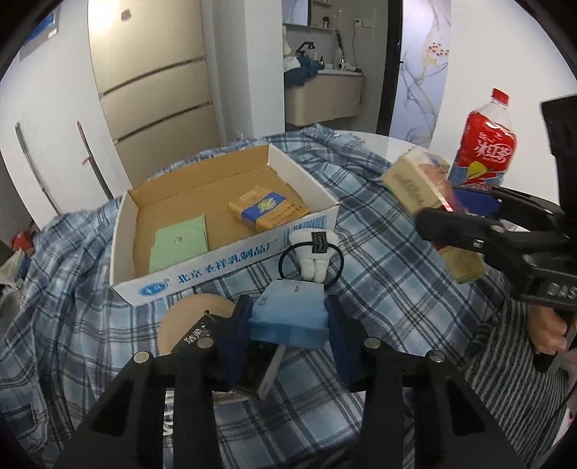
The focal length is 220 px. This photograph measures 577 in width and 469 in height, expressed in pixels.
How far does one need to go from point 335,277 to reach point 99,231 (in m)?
0.341

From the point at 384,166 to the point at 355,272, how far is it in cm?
17.7

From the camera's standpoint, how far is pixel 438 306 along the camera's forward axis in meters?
0.178

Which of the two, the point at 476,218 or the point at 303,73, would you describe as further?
the point at 303,73

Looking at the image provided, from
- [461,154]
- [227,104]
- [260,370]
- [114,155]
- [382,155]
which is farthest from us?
[227,104]

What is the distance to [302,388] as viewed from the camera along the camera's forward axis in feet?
0.455

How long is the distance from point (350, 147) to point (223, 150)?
22.3 centimetres

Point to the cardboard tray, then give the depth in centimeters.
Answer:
[231, 260], 20.0 centimeters

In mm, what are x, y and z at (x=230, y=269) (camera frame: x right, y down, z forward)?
(-56, 25, 210)

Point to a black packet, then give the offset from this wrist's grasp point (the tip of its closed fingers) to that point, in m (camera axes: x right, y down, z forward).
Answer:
(252, 361), offset (-0.020, 0.031, -0.020)

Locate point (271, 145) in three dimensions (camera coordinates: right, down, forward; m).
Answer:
(-0.028, -0.152, 0.323)

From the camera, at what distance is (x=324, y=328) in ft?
0.332

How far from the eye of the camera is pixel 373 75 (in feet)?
4.702

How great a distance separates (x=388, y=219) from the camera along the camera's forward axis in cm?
26.0

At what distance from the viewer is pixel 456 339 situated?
151mm

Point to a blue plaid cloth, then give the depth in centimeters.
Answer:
[379, 253], 23.0 centimeters

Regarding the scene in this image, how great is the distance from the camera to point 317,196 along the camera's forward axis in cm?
25.3

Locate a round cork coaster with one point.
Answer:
(191, 318)

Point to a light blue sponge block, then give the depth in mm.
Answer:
(289, 314), 111 mm

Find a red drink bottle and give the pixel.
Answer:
(483, 144)

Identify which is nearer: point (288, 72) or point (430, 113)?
point (288, 72)

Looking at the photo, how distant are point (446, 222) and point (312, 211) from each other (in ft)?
0.614

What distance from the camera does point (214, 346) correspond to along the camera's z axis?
0.240 feet
